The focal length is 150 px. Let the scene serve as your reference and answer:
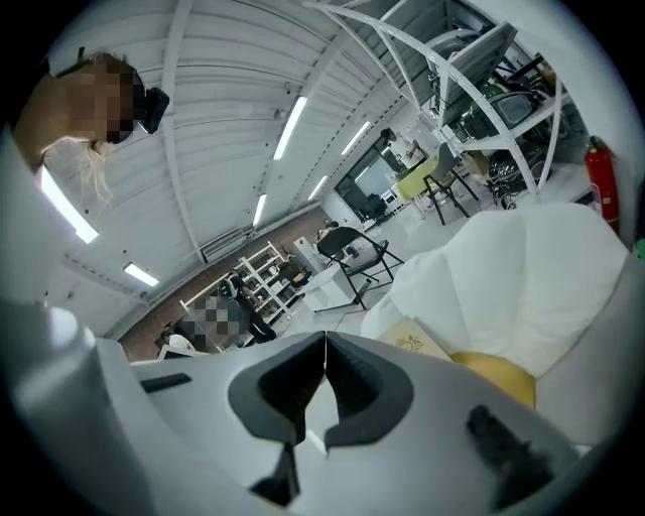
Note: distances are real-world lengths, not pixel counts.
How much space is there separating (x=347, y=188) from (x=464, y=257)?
5.112 m

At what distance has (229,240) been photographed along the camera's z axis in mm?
4253

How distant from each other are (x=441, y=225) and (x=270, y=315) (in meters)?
4.579

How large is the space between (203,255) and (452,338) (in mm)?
5410

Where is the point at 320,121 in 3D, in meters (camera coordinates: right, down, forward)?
(-0.096, -3.248, 2.932)

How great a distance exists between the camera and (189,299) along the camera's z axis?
3.521 metres

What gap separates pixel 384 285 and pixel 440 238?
2.889ft

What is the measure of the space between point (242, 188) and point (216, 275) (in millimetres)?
2790

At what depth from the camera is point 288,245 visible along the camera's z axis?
17.536 ft

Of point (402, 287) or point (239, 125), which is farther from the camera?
point (239, 125)

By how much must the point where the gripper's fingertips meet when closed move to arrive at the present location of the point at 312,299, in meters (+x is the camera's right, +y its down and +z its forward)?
(-0.177, 0.600, 2.161)

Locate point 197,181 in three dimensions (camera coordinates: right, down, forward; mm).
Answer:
(-2308, -1358, 2102)

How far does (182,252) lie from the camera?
3.195 metres

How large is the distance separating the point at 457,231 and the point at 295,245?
184.82 inches

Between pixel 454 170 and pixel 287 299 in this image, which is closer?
pixel 454 170

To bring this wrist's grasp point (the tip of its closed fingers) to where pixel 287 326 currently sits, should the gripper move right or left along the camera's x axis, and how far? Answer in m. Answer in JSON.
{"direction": "left", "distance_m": 0.798}

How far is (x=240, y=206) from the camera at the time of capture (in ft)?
12.613

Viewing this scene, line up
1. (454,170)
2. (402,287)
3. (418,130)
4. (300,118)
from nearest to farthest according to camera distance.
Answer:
1. (402,287)
2. (454,170)
3. (300,118)
4. (418,130)

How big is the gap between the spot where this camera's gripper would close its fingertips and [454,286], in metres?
0.489

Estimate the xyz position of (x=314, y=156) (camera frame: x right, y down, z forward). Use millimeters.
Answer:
(-313, -3126, 4234)

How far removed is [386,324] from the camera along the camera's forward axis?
1.737 feet

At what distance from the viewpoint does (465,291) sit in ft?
1.139

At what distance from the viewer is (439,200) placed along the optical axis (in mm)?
2438

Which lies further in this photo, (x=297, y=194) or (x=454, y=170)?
(x=297, y=194)

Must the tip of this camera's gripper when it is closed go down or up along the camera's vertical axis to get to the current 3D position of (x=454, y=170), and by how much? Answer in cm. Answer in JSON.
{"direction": "up", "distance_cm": 115.6}

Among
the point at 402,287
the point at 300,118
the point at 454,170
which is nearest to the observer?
the point at 402,287

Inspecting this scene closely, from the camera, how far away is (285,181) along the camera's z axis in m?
4.409
